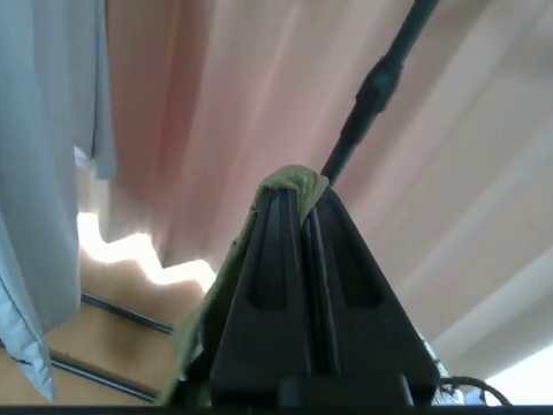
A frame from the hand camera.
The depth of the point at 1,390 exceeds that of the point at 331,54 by 14.0cm.
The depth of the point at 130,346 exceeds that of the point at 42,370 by 11.2cm.
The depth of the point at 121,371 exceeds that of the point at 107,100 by 11.3cm.
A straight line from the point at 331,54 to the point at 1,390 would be 84.6cm long.
